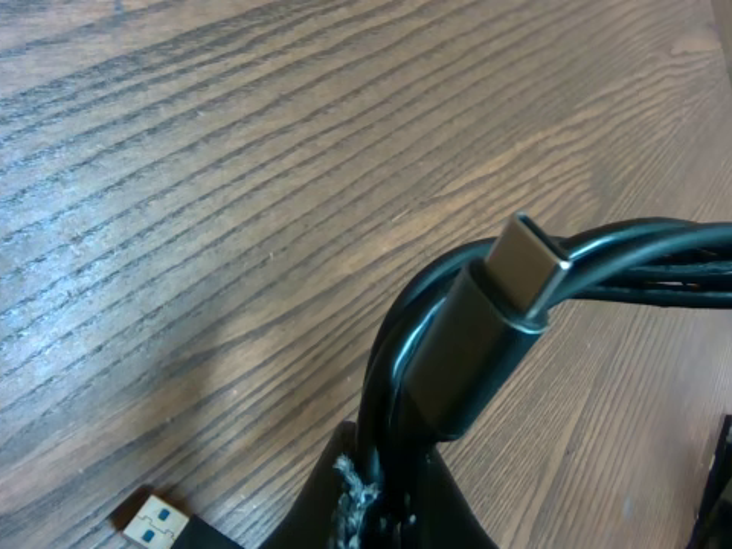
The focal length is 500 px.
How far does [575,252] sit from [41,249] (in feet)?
0.43

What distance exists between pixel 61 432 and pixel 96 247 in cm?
4.9

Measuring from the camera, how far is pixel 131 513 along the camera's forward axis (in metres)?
0.14

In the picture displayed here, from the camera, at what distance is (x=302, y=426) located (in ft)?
0.58

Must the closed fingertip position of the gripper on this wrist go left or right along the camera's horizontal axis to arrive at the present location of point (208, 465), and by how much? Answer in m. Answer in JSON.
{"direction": "left", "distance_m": 0.052}

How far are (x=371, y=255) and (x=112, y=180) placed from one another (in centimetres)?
9.8

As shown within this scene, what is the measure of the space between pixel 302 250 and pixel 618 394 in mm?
270

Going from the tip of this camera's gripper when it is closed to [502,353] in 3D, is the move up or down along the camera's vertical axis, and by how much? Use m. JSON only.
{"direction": "up", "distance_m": 0.023}

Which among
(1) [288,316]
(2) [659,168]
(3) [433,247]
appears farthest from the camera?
(2) [659,168]

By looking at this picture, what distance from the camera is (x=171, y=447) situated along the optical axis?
0.483 ft

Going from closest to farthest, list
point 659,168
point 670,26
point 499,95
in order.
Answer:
point 499,95
point 659,168
point 670,26

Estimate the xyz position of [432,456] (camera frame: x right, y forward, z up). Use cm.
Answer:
(1.0, 7.7, -2.9)

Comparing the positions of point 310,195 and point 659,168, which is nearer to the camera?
point 310,195

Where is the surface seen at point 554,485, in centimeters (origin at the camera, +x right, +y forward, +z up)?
(10.7, 27.4, -12.0)

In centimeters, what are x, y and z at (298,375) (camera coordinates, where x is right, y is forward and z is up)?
(-2.4, 17.7, -3.6)

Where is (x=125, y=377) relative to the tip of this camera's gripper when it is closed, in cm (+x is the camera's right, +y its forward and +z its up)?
(-7.1, 4.7, 0.5)

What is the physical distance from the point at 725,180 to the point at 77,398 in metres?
0.72

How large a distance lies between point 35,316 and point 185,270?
0.04 metres

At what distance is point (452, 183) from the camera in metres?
0.24

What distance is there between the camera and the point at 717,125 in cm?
60.1

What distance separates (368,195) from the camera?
0.21 metres

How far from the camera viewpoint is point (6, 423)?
124 mm

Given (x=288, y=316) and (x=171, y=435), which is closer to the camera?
(x=171, y=435)

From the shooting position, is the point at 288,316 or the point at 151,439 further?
the point at 288,316

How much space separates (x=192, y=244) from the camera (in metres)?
0.16

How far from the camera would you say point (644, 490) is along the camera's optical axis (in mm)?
350

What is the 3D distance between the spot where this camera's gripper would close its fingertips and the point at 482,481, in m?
0.16
